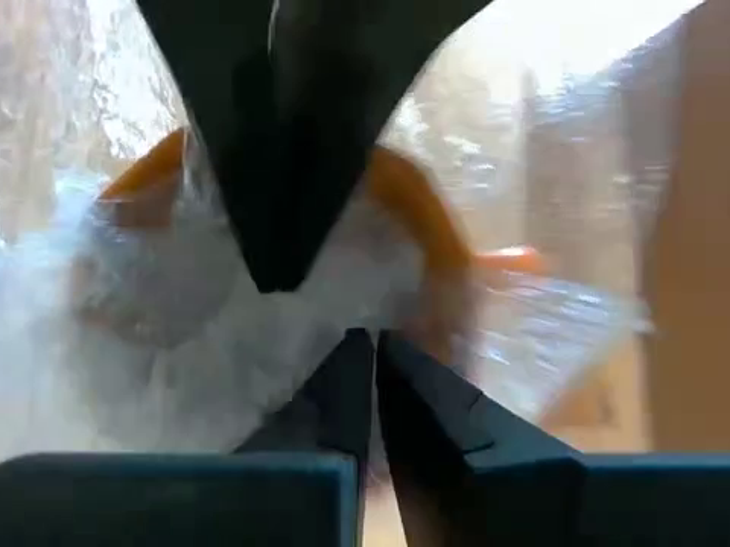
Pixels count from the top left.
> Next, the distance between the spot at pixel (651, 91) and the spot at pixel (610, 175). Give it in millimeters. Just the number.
48
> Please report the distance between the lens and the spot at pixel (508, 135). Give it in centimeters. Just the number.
22.4
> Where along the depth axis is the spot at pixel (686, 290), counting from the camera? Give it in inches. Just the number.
8.5
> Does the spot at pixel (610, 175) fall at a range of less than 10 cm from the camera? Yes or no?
no
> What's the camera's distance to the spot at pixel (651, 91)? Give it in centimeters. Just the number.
24.4
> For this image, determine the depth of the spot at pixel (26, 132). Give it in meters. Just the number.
0.174
